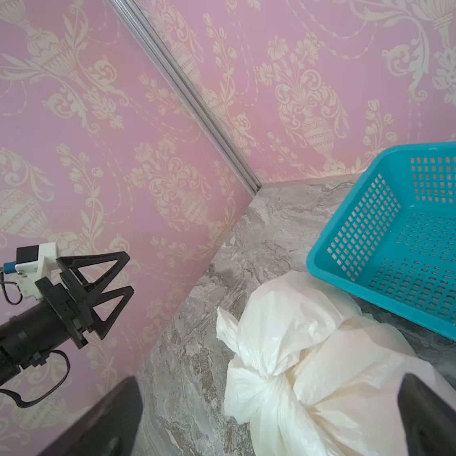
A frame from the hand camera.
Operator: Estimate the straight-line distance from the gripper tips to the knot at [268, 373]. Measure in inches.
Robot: 8.0 in
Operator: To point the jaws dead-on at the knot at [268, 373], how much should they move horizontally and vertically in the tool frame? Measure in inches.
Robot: right by 0.1 in; down by 6.1 in
